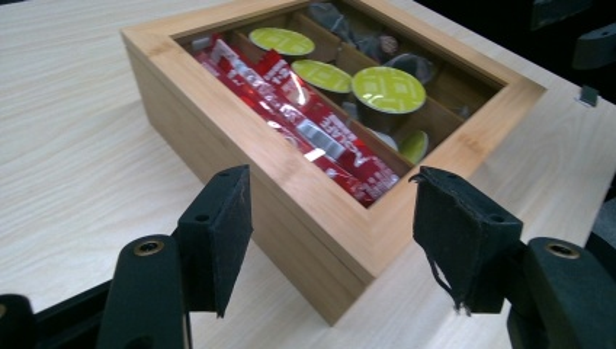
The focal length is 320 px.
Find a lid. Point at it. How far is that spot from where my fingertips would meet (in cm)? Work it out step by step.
Where the fingertips would meet: at (334, 195), depth ≈ 11.4 cm
Lid: at (388, 89), depth ≈ 22.7 cm
Forward = object depth - fingertip depth = 22.7 - 11.4 = 11.3 cm
Right of the fingertips ≈ 4.8 cm
Down from the fingertips ≈ -6.9 cm
Distance = √(forward² + right² + down²) = √(11.3² + 4.8² + (-6.9)²) = 14.1 cm
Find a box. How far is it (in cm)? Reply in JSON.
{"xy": [331, 242], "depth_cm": 14.3}
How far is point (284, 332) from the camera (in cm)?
19.3
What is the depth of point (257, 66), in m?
0.234
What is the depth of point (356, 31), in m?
0.324
